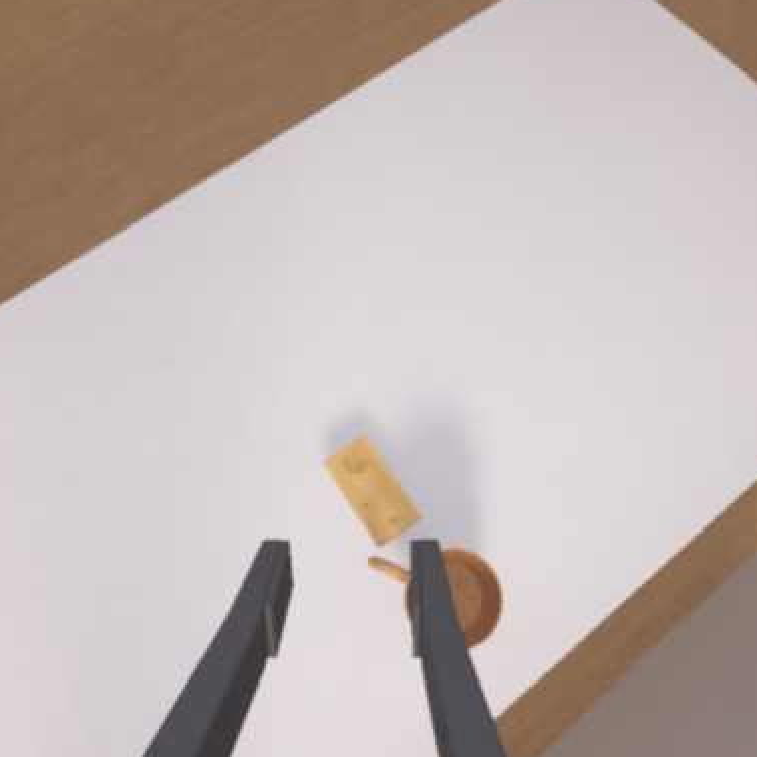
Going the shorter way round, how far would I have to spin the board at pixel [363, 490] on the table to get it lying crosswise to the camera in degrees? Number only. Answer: 56
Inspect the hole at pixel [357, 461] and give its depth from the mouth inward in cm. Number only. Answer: 0.6
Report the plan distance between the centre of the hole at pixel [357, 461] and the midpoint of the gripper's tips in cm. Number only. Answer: 10.5
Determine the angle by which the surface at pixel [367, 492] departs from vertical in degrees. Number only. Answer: 90
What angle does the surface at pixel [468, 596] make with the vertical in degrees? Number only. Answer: 90
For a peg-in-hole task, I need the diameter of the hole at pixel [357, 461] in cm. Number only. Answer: 2.3
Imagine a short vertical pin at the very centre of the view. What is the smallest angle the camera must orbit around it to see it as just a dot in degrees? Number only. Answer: 20
